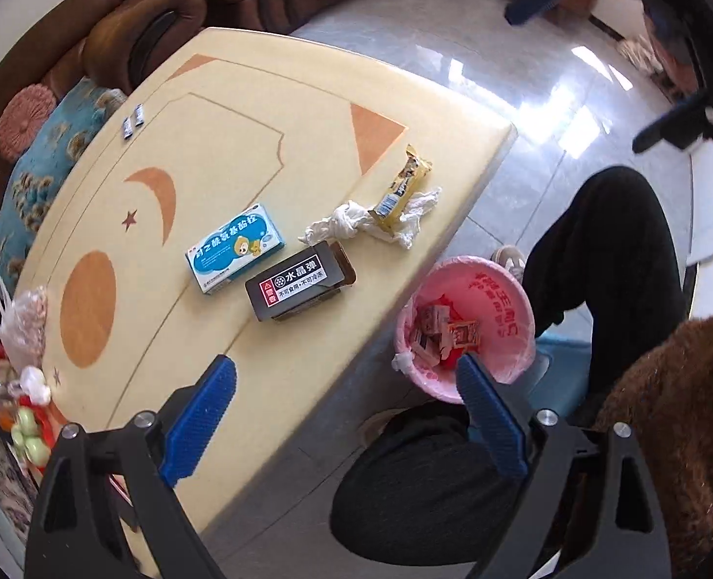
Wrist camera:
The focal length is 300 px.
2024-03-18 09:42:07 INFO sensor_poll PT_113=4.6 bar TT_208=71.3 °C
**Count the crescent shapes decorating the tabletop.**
One crescent

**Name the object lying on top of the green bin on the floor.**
The bin on the floor is pink, not green, and nothing is lying on top of it.

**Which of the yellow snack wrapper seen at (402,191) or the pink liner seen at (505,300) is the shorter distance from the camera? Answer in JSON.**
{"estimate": "yellow snack wrapper"}

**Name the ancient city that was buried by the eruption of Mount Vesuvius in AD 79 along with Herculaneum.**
Pompeii was buried by the eruption along with Herculaneum.

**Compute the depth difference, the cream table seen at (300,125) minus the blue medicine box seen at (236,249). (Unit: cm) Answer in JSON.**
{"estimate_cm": 5.3}

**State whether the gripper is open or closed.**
It is open

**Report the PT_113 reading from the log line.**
4.6 bar

